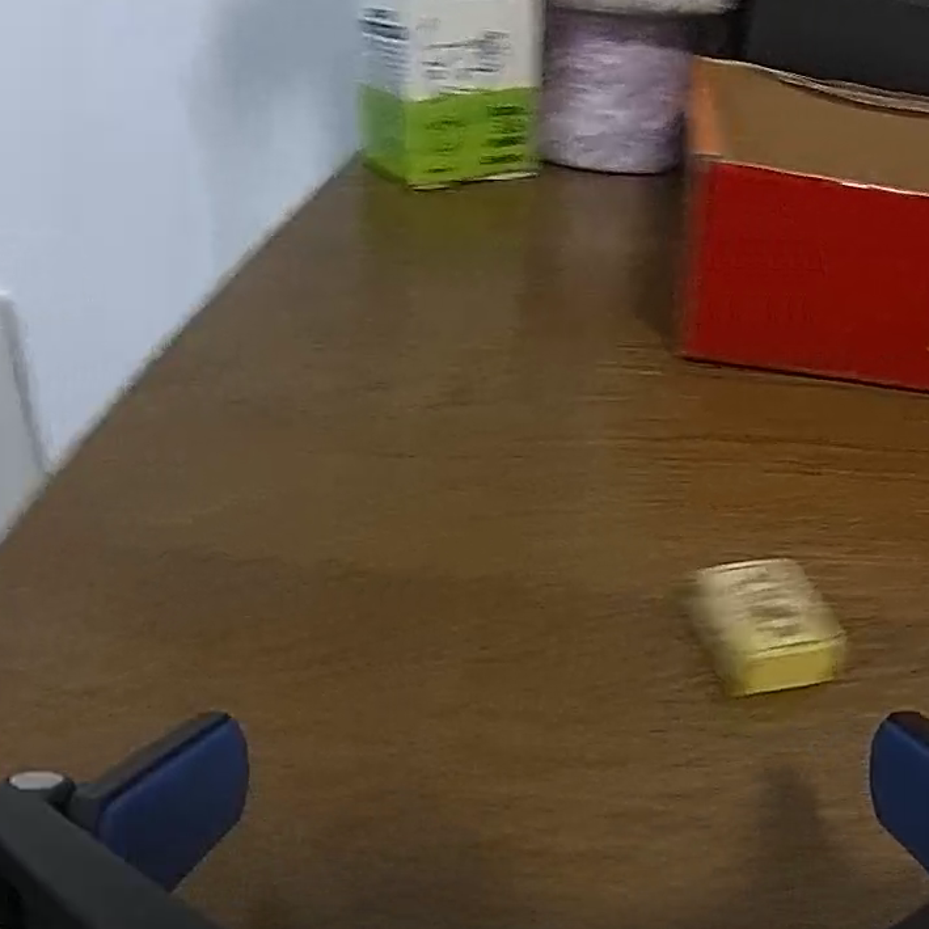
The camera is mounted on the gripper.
Input: What distance is the small yellow block @ (764,621) from the camera at in cm? Just the number.
Output: 20.6
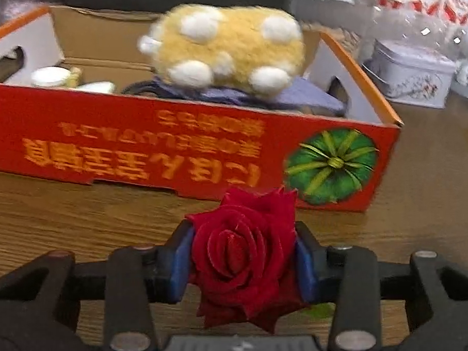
Input: What distance is the yellow plush toy @ (252,50) from the camera at in cm? Just the number.
Output: 23.5
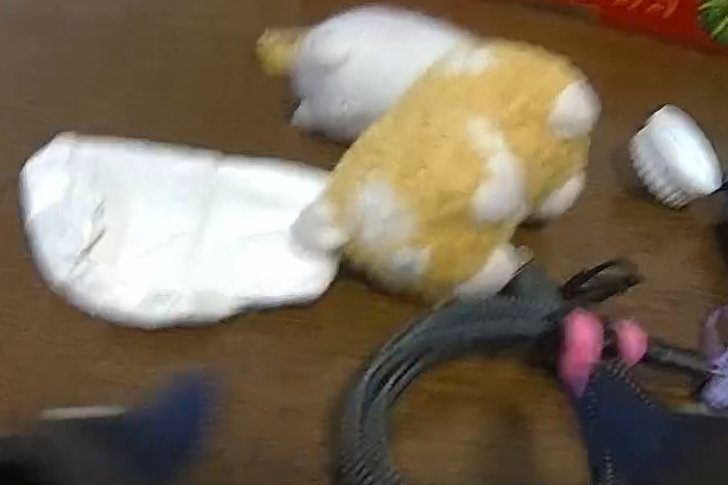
Input: What distance is the plush @ (480,149) from the camera at in cm? Just the number.
Output: 19.8
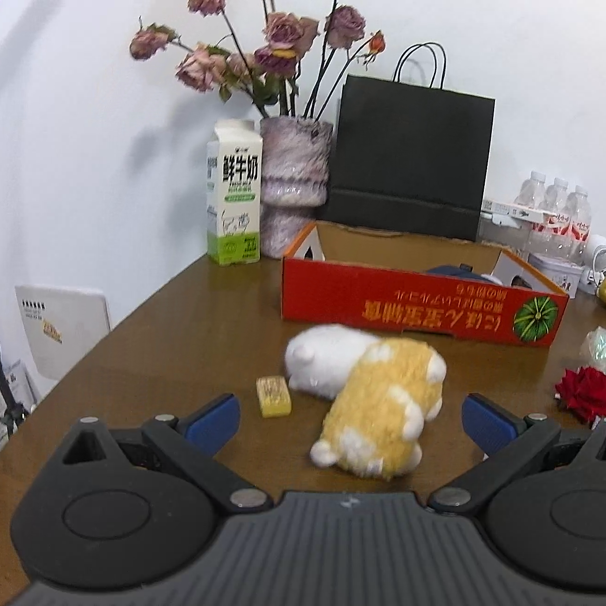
Input: What distance is the black paper bag @ (408,167) from the camera at in cm? Just the number.
Output: 52.4
